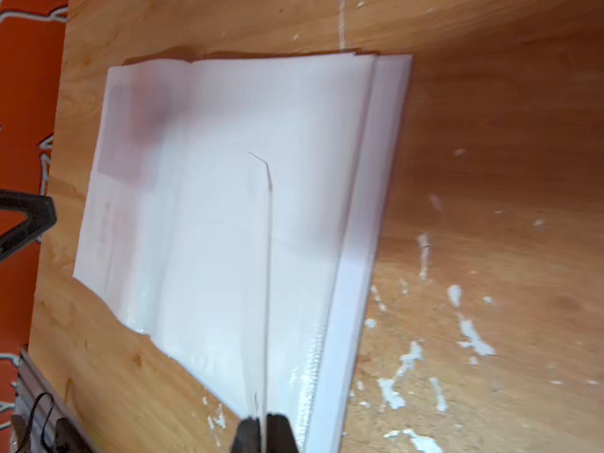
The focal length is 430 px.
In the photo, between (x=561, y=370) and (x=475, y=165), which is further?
(x=475, y=165)

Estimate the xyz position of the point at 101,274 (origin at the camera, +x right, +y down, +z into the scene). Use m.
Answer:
(-0.220, 0.048, 0.455)

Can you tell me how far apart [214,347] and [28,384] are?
19.36 inches

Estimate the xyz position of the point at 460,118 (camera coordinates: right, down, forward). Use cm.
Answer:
(7.8, -5.1, 22.1)

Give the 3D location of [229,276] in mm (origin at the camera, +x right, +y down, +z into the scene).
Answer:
(-57, 35, 332)

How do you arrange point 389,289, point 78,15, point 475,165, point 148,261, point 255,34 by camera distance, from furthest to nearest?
point 78,15
point 148,261
point 255,34
point 389,289
point 475,165

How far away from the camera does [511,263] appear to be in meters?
0.205

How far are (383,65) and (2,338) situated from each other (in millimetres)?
726

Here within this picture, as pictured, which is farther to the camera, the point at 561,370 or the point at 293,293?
the point at 293,293

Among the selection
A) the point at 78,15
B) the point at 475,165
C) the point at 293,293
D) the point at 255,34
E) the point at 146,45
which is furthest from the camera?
the point at 78,15

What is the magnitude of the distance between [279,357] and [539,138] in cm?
19.4

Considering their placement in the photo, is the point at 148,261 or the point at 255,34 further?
the point at 148,261

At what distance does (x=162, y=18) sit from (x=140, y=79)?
0.246 feet

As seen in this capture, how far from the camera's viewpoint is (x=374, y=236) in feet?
0.822

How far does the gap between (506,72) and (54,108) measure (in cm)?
70.3

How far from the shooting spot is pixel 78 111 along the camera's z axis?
1.880 ft

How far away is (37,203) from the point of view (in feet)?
0.767

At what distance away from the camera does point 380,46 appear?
0.831ft

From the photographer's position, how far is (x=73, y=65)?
0.598 metres

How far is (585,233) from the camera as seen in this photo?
0.187 meters

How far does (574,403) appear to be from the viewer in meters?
0.188

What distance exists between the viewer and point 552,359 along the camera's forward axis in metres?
0.194

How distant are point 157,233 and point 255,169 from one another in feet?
0.451
